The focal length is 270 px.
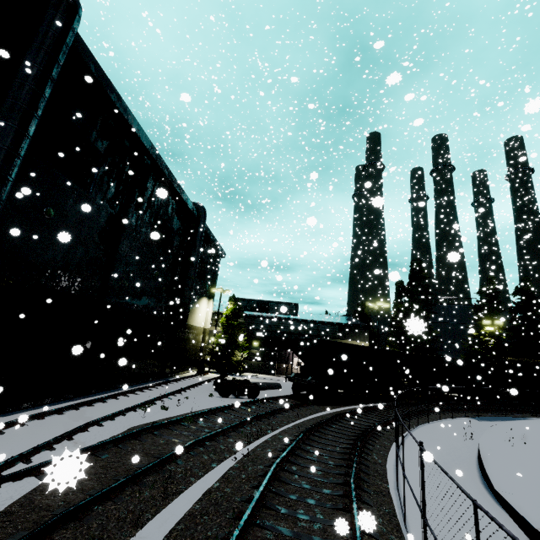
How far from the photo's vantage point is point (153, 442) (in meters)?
8.88

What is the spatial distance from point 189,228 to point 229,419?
19800mm

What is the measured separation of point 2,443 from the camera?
293 inches

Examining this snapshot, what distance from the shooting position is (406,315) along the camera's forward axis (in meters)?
42.3

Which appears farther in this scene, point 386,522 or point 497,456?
point 497,456

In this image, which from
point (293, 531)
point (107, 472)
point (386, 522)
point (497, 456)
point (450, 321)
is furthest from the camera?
point (450, 321)

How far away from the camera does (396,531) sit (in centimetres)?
575

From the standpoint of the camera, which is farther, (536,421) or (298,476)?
(536,421)

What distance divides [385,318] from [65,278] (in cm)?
6373

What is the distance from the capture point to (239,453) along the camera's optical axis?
9078 mm

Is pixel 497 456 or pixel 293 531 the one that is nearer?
pixel 293 531

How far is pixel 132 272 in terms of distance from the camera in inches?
734

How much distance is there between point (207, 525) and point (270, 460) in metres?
3.63

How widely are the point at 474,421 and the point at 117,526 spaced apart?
954 inches

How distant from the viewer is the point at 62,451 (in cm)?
736

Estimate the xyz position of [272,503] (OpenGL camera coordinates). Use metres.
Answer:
(0.07, -5.23, -6.05)

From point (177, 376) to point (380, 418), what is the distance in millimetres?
12894

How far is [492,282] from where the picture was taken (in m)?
37.7

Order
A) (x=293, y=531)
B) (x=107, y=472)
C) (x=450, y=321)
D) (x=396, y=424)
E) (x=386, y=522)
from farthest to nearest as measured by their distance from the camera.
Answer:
(x=450, y=321)
(x=396, y=424)
(x=107, y=472)
(x=386, y=522)
(x=293, y=531)

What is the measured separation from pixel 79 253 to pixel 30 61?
810 centimetres

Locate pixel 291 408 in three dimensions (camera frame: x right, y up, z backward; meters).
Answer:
(1.26, -8.12, -15.80)

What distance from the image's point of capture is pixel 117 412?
1096cm

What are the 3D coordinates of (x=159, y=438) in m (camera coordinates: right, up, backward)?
(-3.79, -5.80, -9.30)
